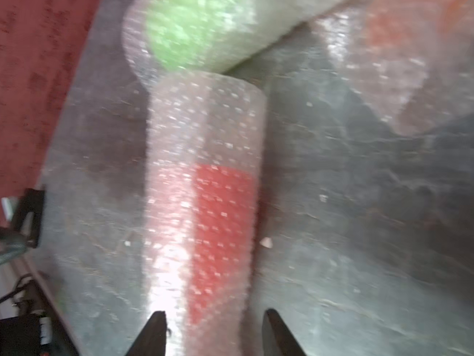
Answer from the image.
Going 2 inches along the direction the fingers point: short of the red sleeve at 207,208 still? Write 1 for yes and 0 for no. 1
